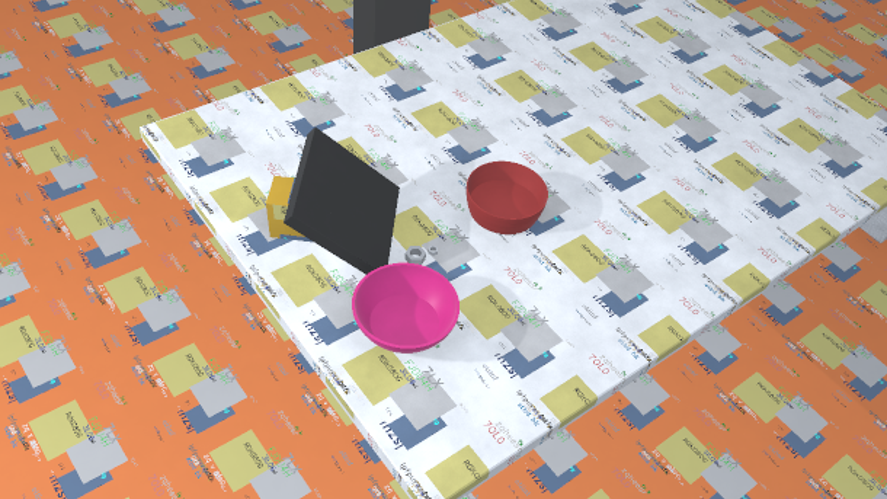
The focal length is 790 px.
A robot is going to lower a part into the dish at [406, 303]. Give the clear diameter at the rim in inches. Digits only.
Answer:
5
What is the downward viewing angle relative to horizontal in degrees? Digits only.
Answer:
48
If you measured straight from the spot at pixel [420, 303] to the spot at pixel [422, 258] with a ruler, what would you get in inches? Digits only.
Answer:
3
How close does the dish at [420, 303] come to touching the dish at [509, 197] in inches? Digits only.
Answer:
5
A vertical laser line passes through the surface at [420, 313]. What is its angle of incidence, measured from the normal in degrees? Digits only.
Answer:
0
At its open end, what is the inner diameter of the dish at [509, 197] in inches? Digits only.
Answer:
5
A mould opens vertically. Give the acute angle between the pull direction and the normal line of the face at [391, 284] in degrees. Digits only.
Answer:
57
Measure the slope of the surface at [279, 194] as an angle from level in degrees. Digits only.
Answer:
0
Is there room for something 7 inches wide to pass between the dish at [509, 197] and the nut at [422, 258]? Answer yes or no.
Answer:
no
